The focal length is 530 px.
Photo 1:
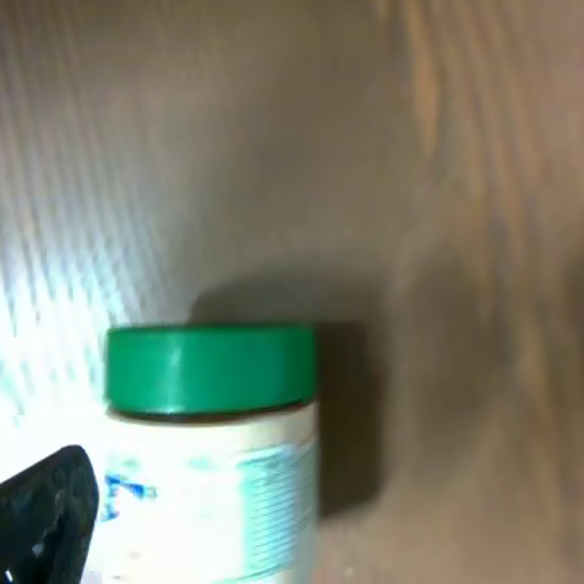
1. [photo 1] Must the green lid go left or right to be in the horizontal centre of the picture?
right
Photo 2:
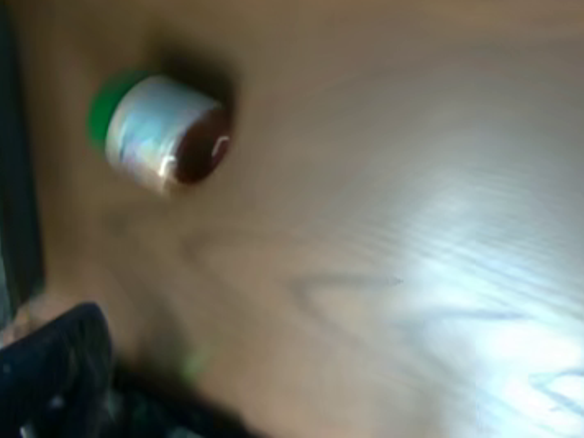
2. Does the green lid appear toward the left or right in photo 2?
left
